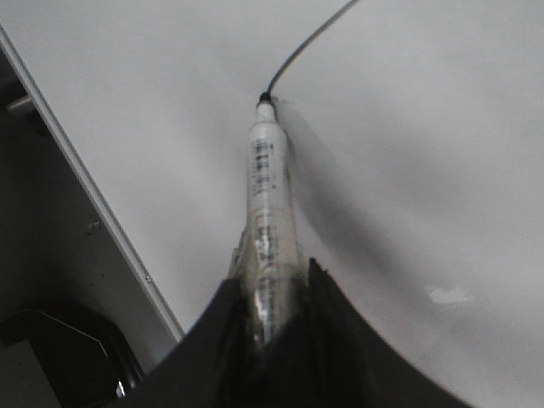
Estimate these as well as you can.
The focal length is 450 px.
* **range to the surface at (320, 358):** 8.1 centimeters.
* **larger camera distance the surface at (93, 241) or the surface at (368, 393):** The surface at (93, 241).
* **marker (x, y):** (266, 219)
